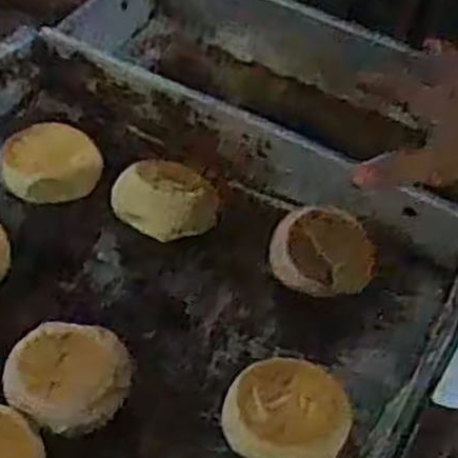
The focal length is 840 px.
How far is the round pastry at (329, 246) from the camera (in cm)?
60.4
